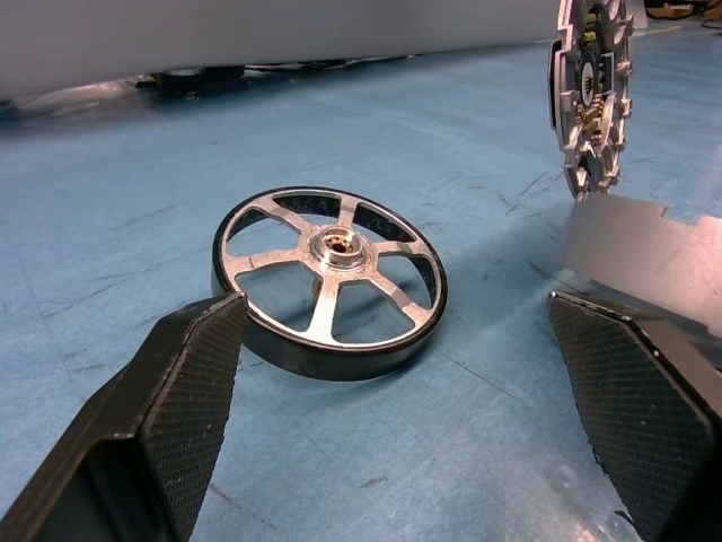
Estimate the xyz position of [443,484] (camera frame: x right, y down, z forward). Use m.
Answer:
(0.022, 0.056, 0.117)

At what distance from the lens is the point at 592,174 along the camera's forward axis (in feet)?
0.54

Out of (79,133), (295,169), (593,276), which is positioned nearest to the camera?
(593,276)

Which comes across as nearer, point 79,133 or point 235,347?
point 235,347

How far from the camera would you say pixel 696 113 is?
43.3 cm

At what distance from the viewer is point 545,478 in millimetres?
119

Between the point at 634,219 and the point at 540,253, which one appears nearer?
the point at 634,219

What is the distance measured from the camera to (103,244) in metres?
0.22

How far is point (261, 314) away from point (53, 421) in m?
0.07

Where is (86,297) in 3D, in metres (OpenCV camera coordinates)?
(-0.113, 0.009, 0.181)

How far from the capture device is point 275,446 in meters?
0.13

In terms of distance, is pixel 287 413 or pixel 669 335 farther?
pixel 287 413

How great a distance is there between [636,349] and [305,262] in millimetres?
103

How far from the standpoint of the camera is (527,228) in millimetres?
232

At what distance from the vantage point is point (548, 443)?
0.418 ft

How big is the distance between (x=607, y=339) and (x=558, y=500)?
0.06 metres

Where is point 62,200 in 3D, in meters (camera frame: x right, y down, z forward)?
(-0.174, -0.044, 0.257)

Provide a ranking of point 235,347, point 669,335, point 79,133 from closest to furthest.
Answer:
point 669,335, point 235,347, point 79,133

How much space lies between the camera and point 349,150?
33.0 centimetres

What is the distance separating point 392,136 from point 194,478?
324 millimetres

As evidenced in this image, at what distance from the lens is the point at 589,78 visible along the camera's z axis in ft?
0.51

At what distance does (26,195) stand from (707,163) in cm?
45.7

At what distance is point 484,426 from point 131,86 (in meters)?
0.54
